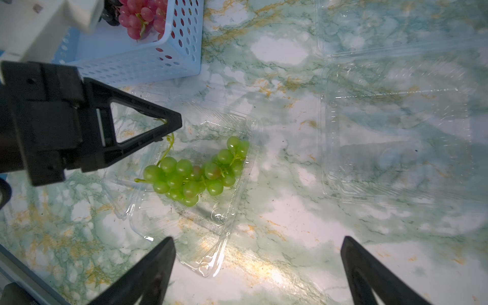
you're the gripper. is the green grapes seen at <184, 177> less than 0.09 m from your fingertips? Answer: nope
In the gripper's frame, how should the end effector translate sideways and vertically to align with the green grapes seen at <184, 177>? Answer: left by 0.083 m, down by 0.031 m
